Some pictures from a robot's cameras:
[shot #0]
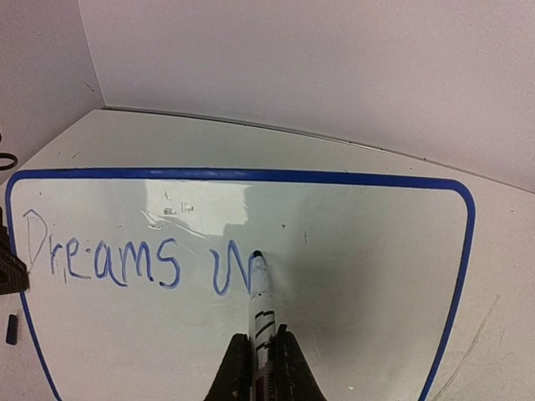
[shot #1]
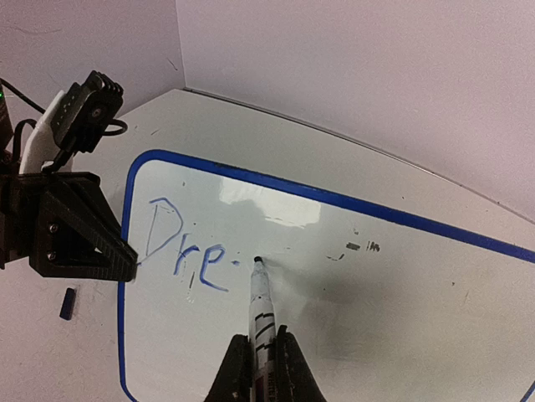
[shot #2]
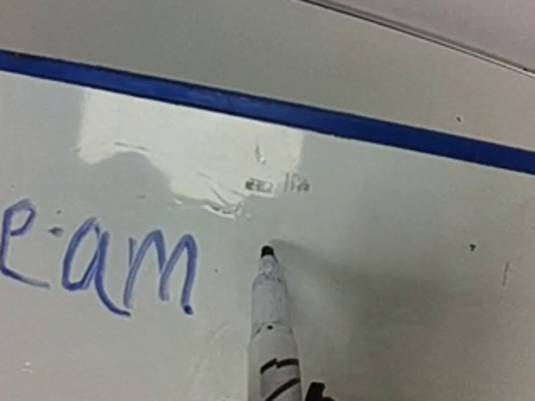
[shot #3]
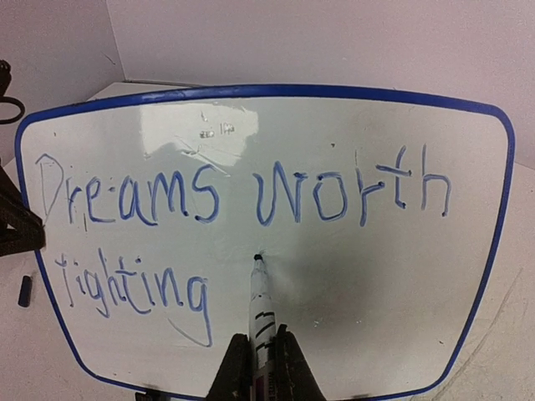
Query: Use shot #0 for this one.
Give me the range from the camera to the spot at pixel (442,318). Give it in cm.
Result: Approx. 14.0 cm.
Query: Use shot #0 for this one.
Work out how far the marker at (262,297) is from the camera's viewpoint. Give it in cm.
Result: Approx. 11.4 cm.
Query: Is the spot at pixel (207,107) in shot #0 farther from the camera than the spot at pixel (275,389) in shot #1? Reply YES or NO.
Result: YES.
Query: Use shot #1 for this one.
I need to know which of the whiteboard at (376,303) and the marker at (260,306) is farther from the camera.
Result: The whiteboard.
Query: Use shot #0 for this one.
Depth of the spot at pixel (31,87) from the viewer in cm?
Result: Approx. 50.5 cm.
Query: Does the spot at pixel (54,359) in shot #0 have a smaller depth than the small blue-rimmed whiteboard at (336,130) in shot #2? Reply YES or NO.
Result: NO.
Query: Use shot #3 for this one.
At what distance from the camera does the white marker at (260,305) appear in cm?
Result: Approx. 10.5 cm.
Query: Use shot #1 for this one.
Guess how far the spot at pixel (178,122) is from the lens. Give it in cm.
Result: Approx. 60.0 cm.
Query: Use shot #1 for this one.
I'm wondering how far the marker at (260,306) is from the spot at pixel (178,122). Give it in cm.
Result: Approx. 56.8 cm.
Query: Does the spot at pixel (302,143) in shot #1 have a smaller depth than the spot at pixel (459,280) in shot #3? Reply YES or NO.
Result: NO.
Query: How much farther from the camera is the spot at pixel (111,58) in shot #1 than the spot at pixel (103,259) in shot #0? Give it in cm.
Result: 41.6 cm.
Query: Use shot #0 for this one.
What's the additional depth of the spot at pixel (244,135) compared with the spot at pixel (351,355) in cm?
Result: Approx. 39.6 cm.
